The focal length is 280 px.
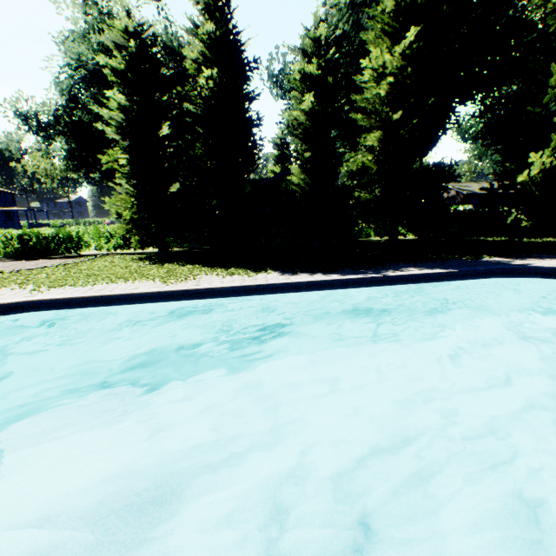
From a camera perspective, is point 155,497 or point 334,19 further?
point 334,19

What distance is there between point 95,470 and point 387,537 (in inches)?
221

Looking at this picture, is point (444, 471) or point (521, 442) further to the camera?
point (521, 442)

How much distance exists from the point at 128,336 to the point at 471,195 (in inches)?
2428

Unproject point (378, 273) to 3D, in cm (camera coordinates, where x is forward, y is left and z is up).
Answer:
(1003, -362, 17)

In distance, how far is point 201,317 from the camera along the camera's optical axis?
9.00 m

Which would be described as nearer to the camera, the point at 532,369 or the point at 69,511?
the point at 69,511

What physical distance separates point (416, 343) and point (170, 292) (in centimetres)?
829

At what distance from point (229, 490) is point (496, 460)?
491cm

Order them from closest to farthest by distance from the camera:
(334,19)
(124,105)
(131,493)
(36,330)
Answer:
(131,493) < (36,330) < (124,105) < (334,19)

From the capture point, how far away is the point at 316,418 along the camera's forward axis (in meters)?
6.55

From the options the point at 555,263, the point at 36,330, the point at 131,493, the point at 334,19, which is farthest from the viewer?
the point at 334,19

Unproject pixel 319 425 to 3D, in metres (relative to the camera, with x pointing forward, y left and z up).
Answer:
(6.33, -0.94, -3.35)

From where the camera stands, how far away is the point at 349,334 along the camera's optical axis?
988 cm

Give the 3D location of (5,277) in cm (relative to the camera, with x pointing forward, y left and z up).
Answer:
(1155, 1132, 2)

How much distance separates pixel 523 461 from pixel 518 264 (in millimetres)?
8266

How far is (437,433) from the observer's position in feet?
19.0

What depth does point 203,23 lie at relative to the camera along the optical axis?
1419 centimetres

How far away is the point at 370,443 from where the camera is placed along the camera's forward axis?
5.73 m

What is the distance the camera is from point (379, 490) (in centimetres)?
478

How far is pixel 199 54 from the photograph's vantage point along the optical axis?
14.0 metres

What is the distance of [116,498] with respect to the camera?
508 cm

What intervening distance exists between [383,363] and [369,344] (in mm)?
1246
